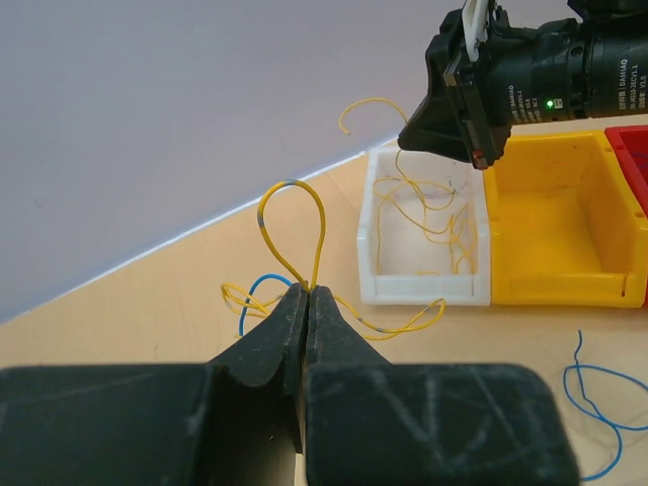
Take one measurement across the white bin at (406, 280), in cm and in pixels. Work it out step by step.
True size: about 12.1 cm
Edge pixels: (359, 226), (488, 226)
Size in the image = 488 - 359 = 129 px
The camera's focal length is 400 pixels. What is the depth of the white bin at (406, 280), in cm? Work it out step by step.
Distance = focal length * true size / size in the image = 400 * 12.1 / 129 = 37.5 cm
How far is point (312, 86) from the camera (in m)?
0.506
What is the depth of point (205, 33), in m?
0.420
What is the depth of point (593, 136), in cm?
41.3
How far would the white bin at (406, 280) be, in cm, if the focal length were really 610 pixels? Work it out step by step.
Distance = focal length * true size / size in the image = 610 * 12.1 / 129 = 57.2 cm
